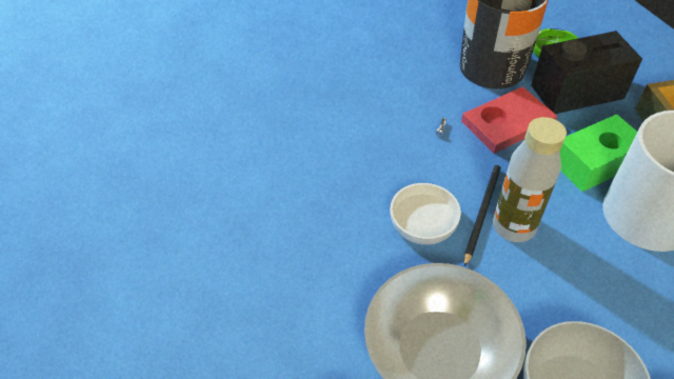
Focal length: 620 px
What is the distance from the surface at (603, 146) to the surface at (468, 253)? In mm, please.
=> 182 millimetres
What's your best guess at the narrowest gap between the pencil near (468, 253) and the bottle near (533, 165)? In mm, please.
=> 8 millimetres
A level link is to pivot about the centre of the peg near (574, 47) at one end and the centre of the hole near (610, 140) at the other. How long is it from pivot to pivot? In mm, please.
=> 110 millimetres
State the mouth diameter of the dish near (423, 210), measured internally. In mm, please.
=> 63 millimetres
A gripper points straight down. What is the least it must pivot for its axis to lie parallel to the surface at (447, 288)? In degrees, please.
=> 42°
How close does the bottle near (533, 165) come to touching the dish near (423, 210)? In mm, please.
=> 33 millimetres
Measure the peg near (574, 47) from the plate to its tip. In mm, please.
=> 8 millimetres
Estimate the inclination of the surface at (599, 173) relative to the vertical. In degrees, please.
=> 0°
